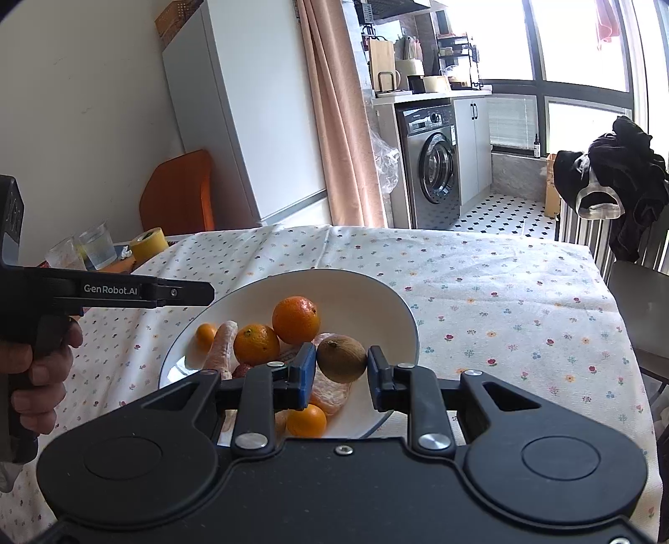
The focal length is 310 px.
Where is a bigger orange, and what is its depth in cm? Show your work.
Location: (296, 318)
Edges: (271, 320), (320, 320)
Apparent size = 320 − 271 = 49 px
Actual size ≈ 4.1 cm
Depth = focal length × actual size ÷ apparent size = 310 × 4.1 ÷ 49 = 25.9 cm
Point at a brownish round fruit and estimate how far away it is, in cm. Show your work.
Location: (340, 355)
Edges: (341, 335), (341, 383)
Apparent size = 383 − 335 = 48 px
Actual size ≈ 2.1 cm
Depth = focal length × actual size ÷ apparent size = 310 × 2.1 ÷ 48 = 13.6 cm
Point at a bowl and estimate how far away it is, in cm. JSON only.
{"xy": [358, 306], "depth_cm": 27.1}
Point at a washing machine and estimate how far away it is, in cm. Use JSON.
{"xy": [428, 138], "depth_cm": 161.0}
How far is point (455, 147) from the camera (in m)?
1.840
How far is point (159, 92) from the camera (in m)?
1.065
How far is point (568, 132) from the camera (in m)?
1.815
